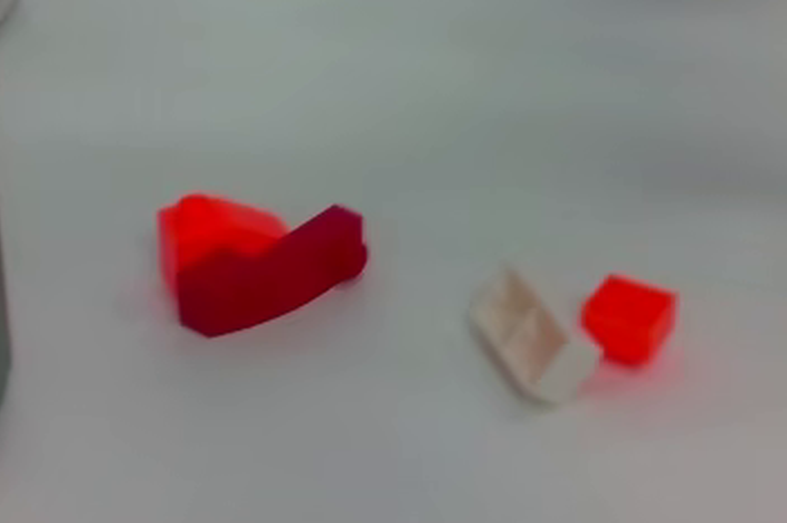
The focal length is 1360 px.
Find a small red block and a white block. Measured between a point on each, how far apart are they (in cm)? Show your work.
Small red block: at (627, 316), depth ≈ 29.4 cm
White block: at (535, 340), depth ≈ 29.1 cm
Offset in the image plane ≈ 2.1 cm
Depth offset = 29.4 - 29.1 = 0.3 cm
Straight-line distance = √(offset in the image plane² + depth offset²) = √(2.1² + 0.3²) = 2.1 cm
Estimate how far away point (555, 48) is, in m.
0.45
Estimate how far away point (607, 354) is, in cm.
29.7
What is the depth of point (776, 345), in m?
0.30
